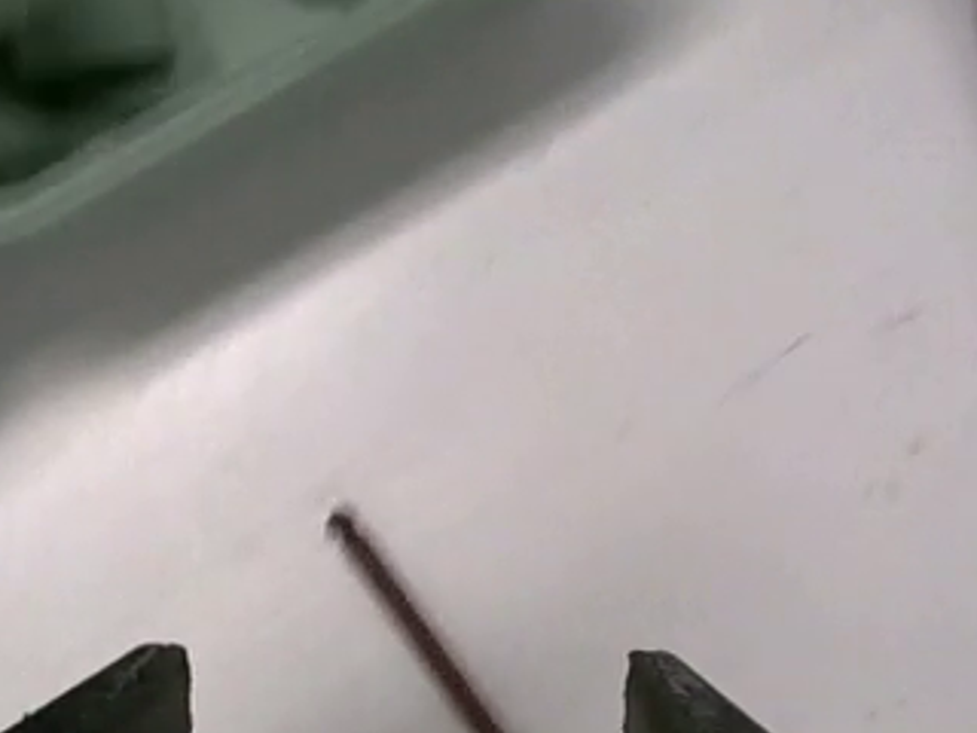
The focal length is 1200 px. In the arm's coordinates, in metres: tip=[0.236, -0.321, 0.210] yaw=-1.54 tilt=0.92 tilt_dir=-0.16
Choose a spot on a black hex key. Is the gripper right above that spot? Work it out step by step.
Black hex key: pixel (468, 713)
Where the gripper would land: (267, 604)
Gap right in the picture ≈ 0.059 m
Gap up in the picture ≈ -0.032 m
Picture right, in the arm's axes = (cos(yaw), sin(yaw)) = (cos(-1.54), sin(-1.54)) = (0.031, -1.000)
Picture up, in the arm's axes = (-sin(yaw), cos(yaw)) = (1.000, 0.031)
Move = gap right * picture right + gap up * picture up = 0.059 * (0.031, -1.000) + (-0.032) * (1.000, 0.031) = (-0.030, -0.060) m
Target = tip + move = (0.236, -0.321) + (-0.030, -0.060) = (0.206, -0.381) m
Distance to move = sqrt((-0.030)^2 + (-0.060)^2) = 0.067 m
Lined up (within 0.02 m)? 0.067 >= 0.02, so no
